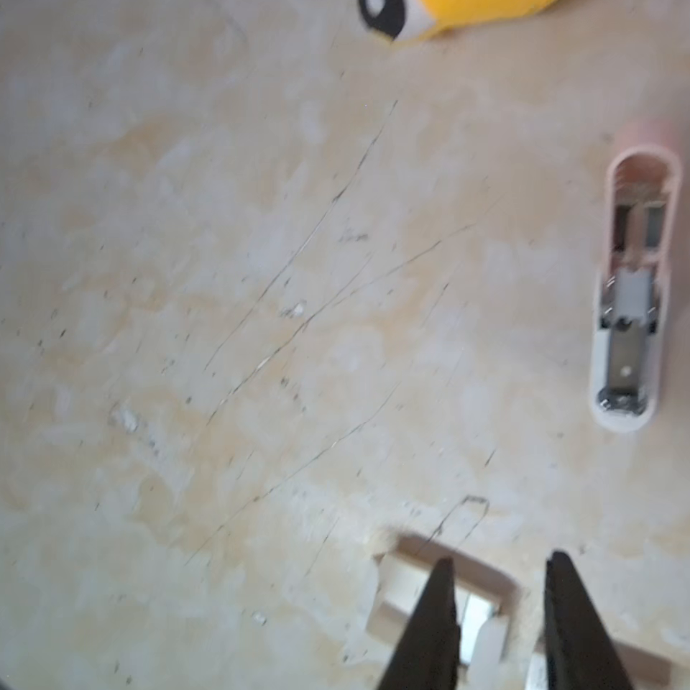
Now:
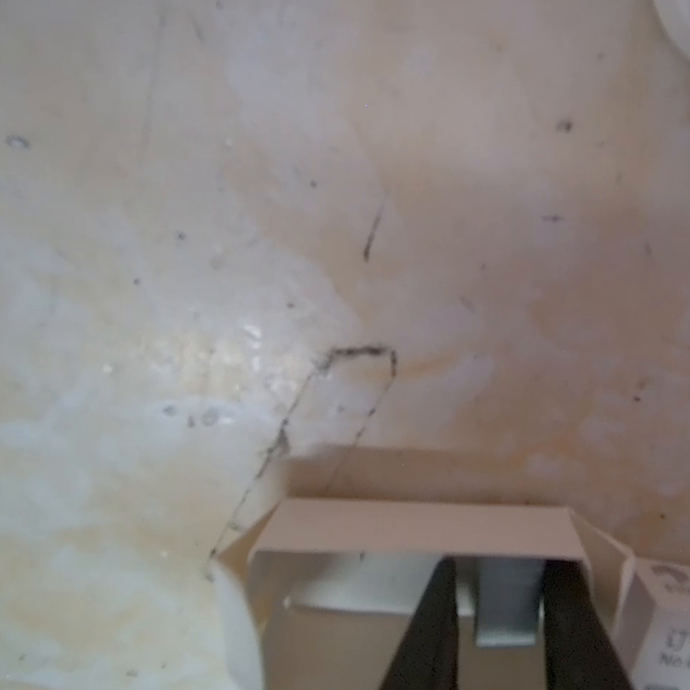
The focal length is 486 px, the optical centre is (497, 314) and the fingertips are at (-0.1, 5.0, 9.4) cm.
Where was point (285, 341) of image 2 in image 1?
[452, 489]
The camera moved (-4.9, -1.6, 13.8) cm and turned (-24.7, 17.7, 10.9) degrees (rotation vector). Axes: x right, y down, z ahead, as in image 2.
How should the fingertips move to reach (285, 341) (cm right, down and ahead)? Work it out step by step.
Match in image 1: (452, 489)
Lens distortion: small, but non-square pixels can throw off triangulation
Depth ≈ 7.9 cm
Right of the camera = (x - centre x) × depth / focal length = (285 - 497) × 7.9 / 486 = -3.4 cm
Down from the camera = (y - centre y) × depth / focal length = (341 - 314) × 7.9 / 486 = 0.4 cm
From the fingertips = (right, down, depth) - fingertips = (-3.4, 0.4, 7.9) - (-0.1, 5.0, 9.4) = (-3.3, -4.6, -1.5) cm
Would closing now pinch that exact spot? no
